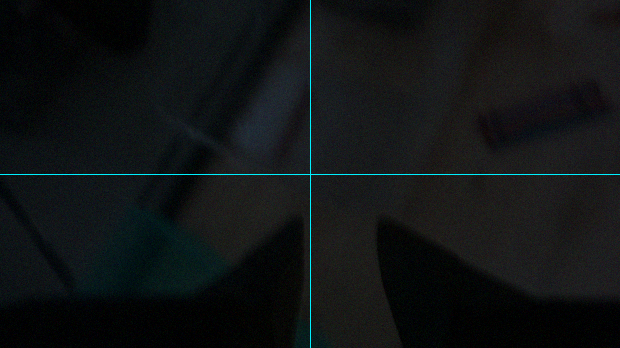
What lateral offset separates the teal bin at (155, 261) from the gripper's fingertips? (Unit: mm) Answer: 190 to the left
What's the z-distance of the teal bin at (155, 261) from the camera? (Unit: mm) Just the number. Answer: 356
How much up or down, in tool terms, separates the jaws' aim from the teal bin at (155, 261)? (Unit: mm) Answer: 157 down
